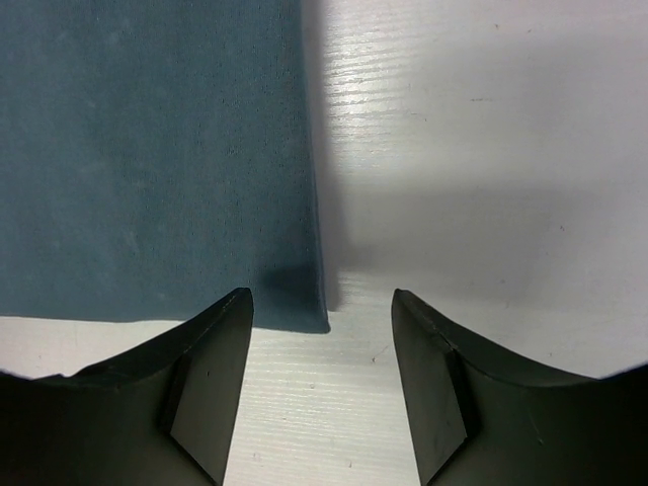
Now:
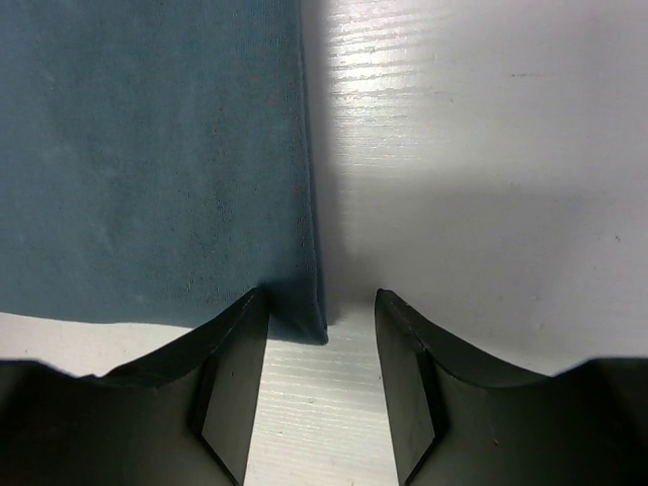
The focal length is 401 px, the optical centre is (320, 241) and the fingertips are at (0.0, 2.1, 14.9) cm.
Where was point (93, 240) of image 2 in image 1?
[122, 244]
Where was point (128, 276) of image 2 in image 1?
[152, 276]
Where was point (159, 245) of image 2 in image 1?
[180, 247]
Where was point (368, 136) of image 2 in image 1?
[358, 150]
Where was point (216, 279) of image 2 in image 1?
[228, 278]
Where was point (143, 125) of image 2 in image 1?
[171, 143]
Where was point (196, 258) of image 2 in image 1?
[212, 259]
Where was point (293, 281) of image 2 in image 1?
[300, 275]
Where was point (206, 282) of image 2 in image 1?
[219, 281]
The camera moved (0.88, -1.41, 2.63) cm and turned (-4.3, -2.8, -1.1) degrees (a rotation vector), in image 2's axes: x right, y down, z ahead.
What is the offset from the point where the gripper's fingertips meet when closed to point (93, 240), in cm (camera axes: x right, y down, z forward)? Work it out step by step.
Same point in image 1: (122, 244)
Lens distortion: small
Corrected for the turn = (122, 244) rotated by (4.3, 2.8, 1.1) degrees = (146, 211)
Disparity in x = 146 − 93 = 53 px
Pixels from centre = 146 − 320 = -174 px
Depth = (focal length × move right − pixels from centre × move ahead) / disparity = (401 × 0.88 − (-174) × 2.63) / 53 = (352.88 − (-457.62)) / 53 = 810.5 / 53 = 15.3 cm
Right of the camera = (x − centre x) × depth / focal length = (93 − 320) × 15.3 / 401 = -8.7 cm
Down from the camera = (y − centre y) × depth / focal length = (240 − 241) × 15.3 / 401 = 0.0 cm
From the fingertips = (right, down, depth) − fingertips = (-8.7, 0.0, 15.3) − (0.0, 2.1, 14.9) = (-8.7, -2.1, 0.4) cm
Is that point where the fingertips would close? no
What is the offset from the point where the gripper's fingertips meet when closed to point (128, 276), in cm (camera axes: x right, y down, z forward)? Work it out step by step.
Same point in image 1: (152, 276)
Lens distortion: small
Corrected for the turn = (152, 276) rotated by (4.3, 2.8, 1.1) degrees = (175, 242)
Disparity in x = 175 − 128 = 47 px
Pixels from centre = 175 − 320 = -145 px
Depth = (focal length × move right − pixels from centre × move ahead) / disparity = (401 × 0.88 − (-145) × 2.63) / 47 = (352.88 − (-381.35)) / 47 = 734.23 / 47 = 15.6 cm
Right of the camera = (x − centre x) × depth / focal length = (128 − 320) × 15.6 / 401 = -7.5 cm
Down from the camera = (y − centre y) × depth / focal length = (276 − 241) × 15.6 / 401 = 1.4 cm
From the fingertips = (right, down, depth) − fingertips = (-7.5, 1.4, 15.6) − (0.0, 2.1, 14.9) = (-7.5, -0.7, 0.7) cm
Is that point where the fingertips would close? no
